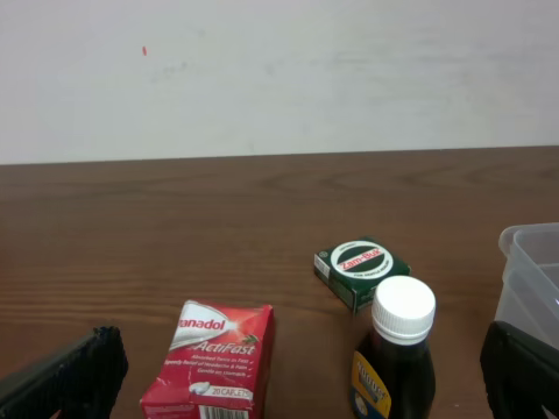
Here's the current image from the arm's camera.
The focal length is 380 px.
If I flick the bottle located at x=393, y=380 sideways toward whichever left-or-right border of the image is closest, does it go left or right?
Right.
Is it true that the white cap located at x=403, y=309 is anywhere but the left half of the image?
Yes.
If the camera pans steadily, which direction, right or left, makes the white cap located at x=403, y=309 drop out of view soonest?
Left.
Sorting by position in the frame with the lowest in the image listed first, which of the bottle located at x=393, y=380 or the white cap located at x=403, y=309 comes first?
The bottle.
